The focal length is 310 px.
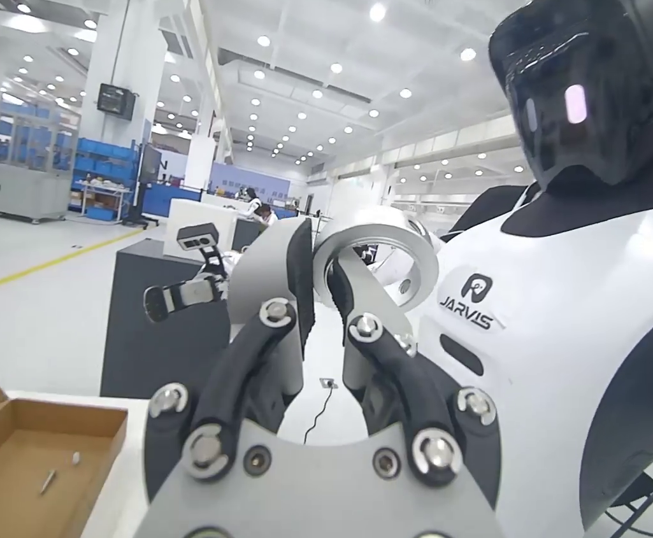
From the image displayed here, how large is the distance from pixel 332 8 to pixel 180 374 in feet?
21.327

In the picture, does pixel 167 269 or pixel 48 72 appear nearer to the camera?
pixel 167 269

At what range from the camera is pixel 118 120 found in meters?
5.190

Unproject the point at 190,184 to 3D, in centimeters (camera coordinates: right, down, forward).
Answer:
(-338.8, -209.9, 734.3)

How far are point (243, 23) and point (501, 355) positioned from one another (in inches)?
306.59

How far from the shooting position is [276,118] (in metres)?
7.867

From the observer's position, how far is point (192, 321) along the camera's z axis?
4.179 ft

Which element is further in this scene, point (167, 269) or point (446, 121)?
point (446, 121)

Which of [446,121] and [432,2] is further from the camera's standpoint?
[446,121]

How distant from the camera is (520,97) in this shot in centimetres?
33.4

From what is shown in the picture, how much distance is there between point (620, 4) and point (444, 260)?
29.6cm

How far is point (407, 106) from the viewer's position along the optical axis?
7.540m

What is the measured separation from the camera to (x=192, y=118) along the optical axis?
734.2 cm

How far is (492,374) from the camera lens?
28.9 centimetres

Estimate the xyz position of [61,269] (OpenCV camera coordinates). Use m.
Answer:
(-2.913, 0.008, 3.188)

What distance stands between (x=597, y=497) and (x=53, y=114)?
7169mm

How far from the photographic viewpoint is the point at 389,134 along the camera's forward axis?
842.8cm

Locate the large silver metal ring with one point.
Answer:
[378,254]
